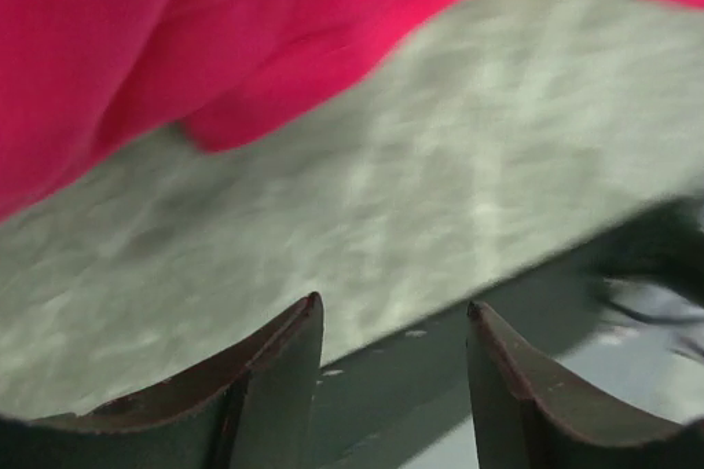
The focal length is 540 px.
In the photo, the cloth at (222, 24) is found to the left of the gripper.
